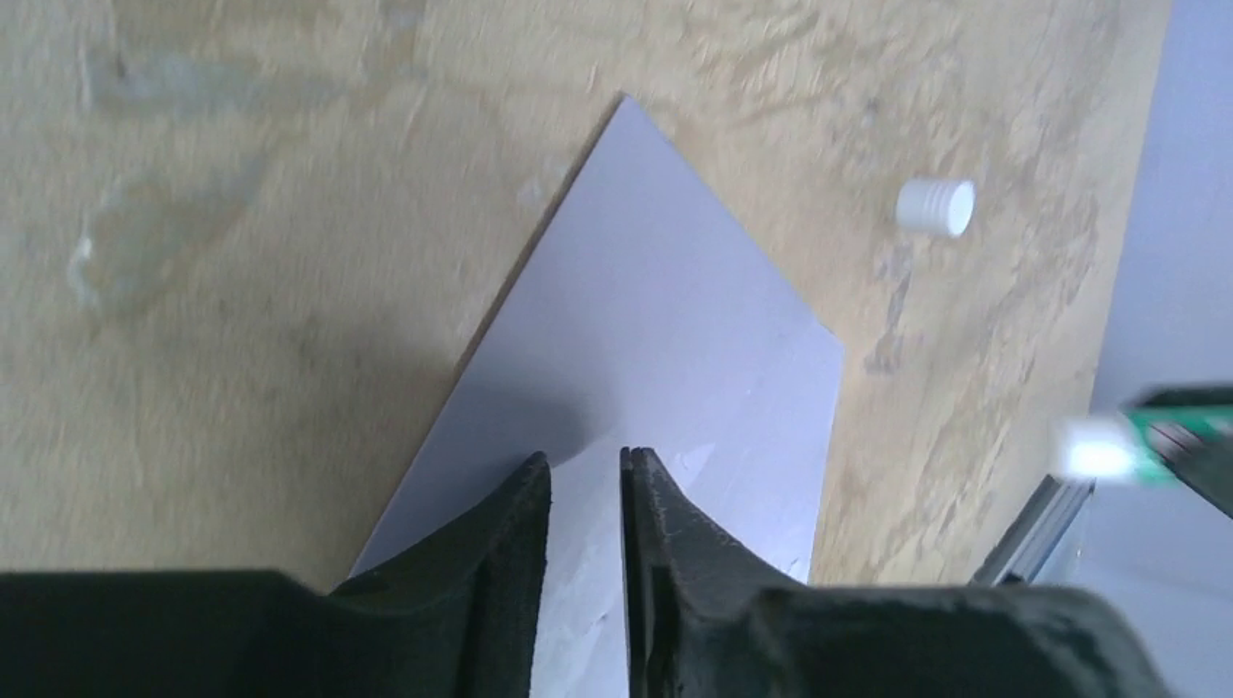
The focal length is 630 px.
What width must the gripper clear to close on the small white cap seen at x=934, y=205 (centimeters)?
2.7 centimetres
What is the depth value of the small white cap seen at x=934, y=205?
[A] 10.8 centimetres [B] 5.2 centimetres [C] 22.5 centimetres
[C]
